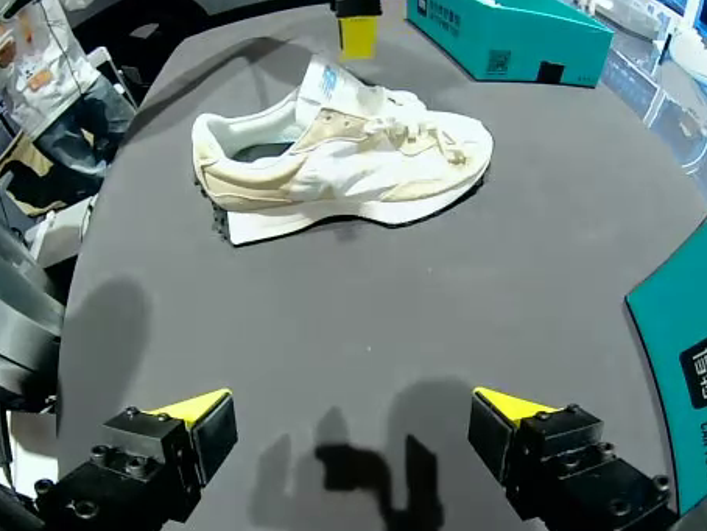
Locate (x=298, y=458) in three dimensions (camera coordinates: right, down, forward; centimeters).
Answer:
(-4.0, 14.1, 21.0)

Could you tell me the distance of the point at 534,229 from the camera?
0.980ft

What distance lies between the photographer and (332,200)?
0.29 m

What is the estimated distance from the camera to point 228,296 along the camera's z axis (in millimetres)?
284

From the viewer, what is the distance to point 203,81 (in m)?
0.53

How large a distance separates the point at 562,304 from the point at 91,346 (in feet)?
1.56

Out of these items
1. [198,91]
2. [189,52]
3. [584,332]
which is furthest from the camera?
[189,52]

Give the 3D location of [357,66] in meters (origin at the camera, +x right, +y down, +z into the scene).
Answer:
(0.008, -0.344, 0.496)

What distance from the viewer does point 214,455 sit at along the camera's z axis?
3.28 inches

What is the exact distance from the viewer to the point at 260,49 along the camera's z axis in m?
0.59

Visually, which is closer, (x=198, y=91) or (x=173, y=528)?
(x=173, y=528)

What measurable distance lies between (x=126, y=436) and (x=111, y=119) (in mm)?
1365

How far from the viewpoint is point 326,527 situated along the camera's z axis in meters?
0.18

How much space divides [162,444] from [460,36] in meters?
0.63

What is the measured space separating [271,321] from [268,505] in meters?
0.15

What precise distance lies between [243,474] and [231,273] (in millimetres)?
180

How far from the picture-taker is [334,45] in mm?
556

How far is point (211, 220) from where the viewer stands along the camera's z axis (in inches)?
13.15

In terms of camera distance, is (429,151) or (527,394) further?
(429,151)

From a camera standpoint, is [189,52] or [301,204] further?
[189,52]

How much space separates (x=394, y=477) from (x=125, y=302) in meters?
0.31

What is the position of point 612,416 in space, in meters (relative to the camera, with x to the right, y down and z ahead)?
(0.225, 0.127, 0.196)

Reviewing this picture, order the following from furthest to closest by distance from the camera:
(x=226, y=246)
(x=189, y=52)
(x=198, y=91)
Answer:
(x=189, y=52), (x=198, y=91), (x=226, y=246)
